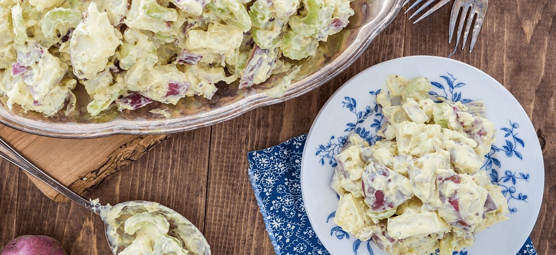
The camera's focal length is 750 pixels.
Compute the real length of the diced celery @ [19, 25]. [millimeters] 26 mm end to end.
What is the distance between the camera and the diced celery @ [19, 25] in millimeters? The depth is 493 mm.
